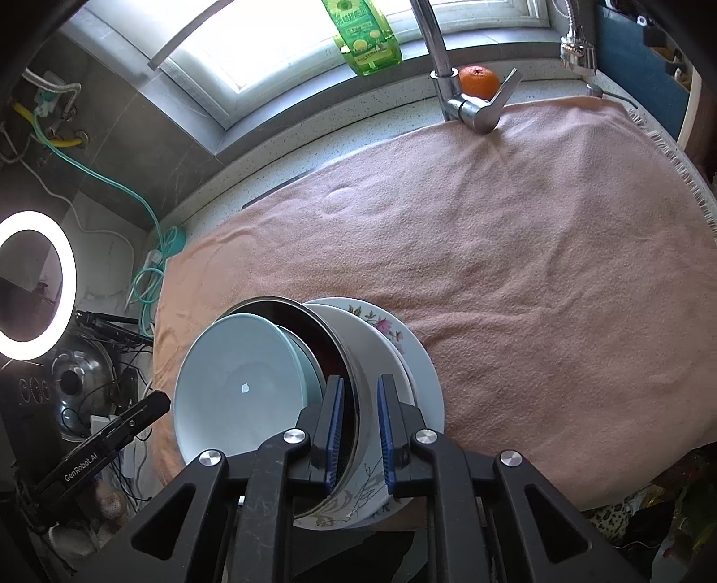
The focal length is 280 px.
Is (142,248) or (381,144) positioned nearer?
(381,144)

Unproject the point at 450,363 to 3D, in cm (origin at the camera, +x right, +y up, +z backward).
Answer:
(7.1, -4.1, -20.9)

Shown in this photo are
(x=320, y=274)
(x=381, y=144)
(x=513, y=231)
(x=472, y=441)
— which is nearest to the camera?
(x=472, y=441)

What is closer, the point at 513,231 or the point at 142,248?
the point at 513,231

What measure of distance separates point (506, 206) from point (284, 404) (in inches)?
9.88

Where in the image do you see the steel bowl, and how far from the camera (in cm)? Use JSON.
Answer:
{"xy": [338, 351], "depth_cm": 13.9}

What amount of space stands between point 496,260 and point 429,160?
0.149 metres

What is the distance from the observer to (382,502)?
155 mm

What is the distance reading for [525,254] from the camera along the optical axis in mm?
208

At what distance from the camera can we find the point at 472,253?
22.8 centimetres

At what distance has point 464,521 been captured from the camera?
4.4 cm

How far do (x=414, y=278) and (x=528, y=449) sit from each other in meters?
0.176

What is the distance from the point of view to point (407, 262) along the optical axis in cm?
25.2

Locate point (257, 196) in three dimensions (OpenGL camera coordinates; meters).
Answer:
(-0.192, 0.216, -0.466)

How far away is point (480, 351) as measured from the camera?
201 millimetres

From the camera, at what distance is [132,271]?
55.0 centimetres

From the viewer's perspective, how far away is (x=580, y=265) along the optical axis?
0.182 m

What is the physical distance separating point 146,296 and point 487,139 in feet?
2.351
